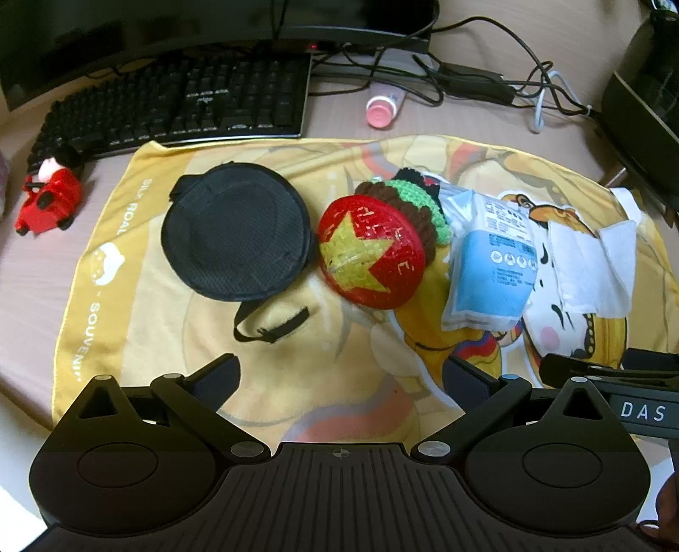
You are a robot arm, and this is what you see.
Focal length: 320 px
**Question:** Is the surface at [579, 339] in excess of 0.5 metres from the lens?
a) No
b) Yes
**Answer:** a

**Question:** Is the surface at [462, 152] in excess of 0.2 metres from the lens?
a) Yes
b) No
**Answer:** a

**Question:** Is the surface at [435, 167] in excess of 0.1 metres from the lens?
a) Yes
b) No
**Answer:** a

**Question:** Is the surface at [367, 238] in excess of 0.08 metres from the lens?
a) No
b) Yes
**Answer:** b

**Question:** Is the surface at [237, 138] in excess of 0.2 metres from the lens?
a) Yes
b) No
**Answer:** a

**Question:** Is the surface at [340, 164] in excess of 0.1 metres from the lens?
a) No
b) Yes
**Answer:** b

